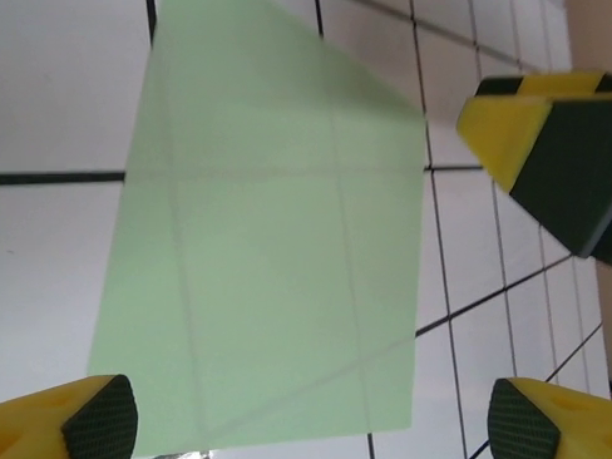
In this picture, how far from the camera is the point at (92, 332)? Tell me briefly.

The point at (92, 332) is at a depth of 16.0 cm.

Distance from camera to the point at (317, 457): does it exceed 37 cm?

Nope.

Farther one, the point at (539, 243) or the point at (164, 73)? Answer in a sentence.

Comparing the point at (539, 243) with the point at (164, 73), the object at greater depth is the point at (539, 243).

The point at (184, 136): less than 30 cm from camera?

Yep.

At what distance from the camera does the point at (184, 314) appear? Answer in a sentence.

From the viewpoint of this photo, the point at (184, 314) is 18.5 cm away.

Calculate the distance from the point at (92, 332) to the point at (184, 136). Answer in a sentence.

The point at (92, 332) and the point at (184, 136) sit about 7.9 cm from each other.

